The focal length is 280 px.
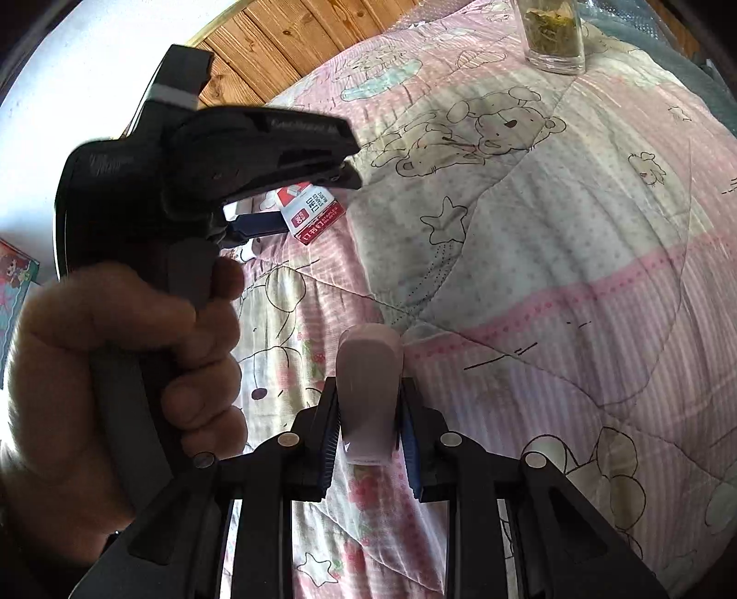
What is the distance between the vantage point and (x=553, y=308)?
106mm

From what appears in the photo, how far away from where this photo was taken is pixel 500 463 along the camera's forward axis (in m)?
0.070

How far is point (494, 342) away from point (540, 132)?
5.95 inches

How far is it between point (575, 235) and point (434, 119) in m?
0.146

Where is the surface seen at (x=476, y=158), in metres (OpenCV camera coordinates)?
(0.069, -0.098, 0.152)

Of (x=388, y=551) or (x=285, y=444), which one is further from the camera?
(x=388, y=551)

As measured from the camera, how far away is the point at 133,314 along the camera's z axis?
0.066m

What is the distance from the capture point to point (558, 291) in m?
0.107

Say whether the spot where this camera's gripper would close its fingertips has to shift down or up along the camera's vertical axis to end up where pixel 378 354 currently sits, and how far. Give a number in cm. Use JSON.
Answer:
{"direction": "up", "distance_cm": 2.2}

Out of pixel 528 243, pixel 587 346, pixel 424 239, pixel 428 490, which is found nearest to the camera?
pixel 428 490

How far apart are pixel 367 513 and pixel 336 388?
0.067 meters

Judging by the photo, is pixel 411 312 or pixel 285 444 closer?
pixel 285 444

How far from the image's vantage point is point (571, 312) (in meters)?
0.101

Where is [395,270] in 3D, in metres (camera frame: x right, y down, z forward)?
(0.015, -0.023, 0.154)

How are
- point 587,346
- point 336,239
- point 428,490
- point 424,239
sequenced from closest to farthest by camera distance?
point 428,490
point 587,346
point 424,239
point 336,239

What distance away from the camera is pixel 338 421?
0.105 metres

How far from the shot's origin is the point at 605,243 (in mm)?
101

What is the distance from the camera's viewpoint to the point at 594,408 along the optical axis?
3.27 inches

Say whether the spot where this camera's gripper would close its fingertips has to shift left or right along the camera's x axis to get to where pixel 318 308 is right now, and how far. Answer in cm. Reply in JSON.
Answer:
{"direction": "left", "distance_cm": 3.1}

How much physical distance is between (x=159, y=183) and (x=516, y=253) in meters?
0.147

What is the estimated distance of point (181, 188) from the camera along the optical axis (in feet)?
0.219

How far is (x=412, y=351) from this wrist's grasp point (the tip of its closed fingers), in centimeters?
2.7

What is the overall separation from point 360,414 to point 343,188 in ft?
0.497

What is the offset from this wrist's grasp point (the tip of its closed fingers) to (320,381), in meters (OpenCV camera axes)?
(-0.027, 0.001, 0.020)

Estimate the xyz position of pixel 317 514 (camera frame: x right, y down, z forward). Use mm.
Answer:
(-28, 109, 123)

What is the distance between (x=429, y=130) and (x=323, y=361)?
0.599 ft
